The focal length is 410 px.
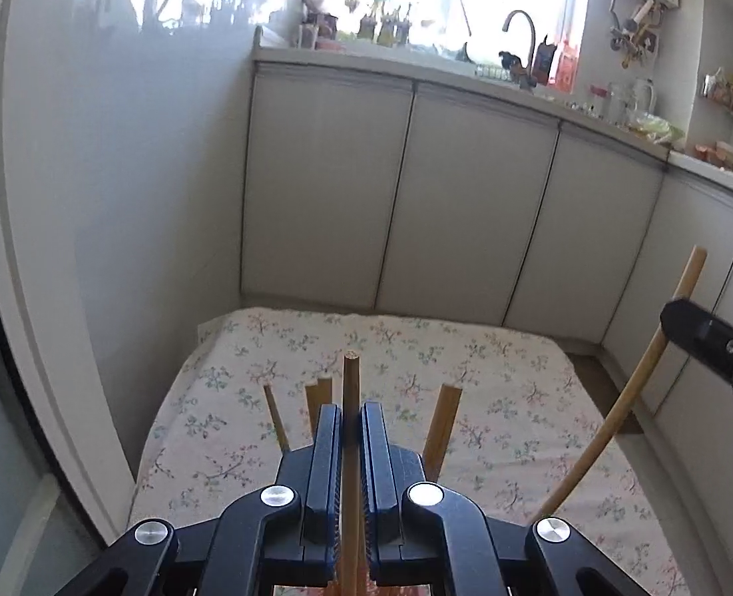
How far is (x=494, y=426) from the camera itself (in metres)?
0.514

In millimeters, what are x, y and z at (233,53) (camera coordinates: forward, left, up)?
(721, 275, 517)

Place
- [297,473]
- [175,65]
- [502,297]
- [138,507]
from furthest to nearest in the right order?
[502,297], [175,65], [138,507], [297,473]

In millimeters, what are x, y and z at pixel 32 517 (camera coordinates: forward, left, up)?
(169, 213, -140)

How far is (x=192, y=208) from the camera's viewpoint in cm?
70.6

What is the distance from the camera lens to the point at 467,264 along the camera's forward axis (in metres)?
1.123

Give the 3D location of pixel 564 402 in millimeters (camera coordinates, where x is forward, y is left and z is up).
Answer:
(574, -311, -161)

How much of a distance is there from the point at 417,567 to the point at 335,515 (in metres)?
0.019

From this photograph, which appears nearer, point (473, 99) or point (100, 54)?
point (100, 54)

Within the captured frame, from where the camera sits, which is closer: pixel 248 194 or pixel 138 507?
pixel 138 507

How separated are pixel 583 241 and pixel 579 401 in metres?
0.677

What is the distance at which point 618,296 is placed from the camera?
1165 mm

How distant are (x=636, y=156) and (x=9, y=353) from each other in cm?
133.6

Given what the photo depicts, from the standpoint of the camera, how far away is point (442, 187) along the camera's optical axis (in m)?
1.024

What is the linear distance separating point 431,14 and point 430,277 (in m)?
1.080

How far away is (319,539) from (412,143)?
1011 mm

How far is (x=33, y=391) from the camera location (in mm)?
172

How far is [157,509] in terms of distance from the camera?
308mm

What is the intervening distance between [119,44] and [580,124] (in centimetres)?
104.4

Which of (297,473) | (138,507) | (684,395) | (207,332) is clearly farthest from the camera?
(684,395)

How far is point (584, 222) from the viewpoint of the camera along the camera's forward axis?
105.6 centimetres

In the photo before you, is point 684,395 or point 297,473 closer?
point 297,473

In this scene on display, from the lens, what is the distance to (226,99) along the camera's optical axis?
0.760 meters
